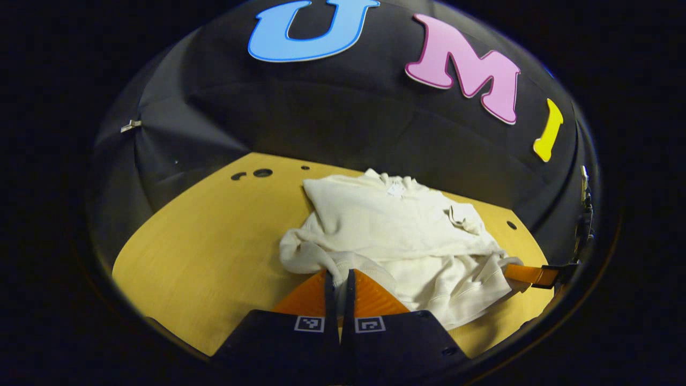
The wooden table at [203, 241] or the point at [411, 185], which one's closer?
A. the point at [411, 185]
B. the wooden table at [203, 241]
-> B. the wooden table at [203, 241]
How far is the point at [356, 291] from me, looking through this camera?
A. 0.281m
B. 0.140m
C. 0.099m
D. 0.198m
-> C. 0.099m
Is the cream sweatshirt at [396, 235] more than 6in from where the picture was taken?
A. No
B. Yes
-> B. Yes
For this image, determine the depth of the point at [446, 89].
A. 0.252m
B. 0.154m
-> A. 0.252m
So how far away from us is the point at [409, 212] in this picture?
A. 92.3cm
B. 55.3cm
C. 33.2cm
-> C. 33.2cm
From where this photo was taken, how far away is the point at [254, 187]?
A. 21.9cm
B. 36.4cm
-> B. 36.4cm
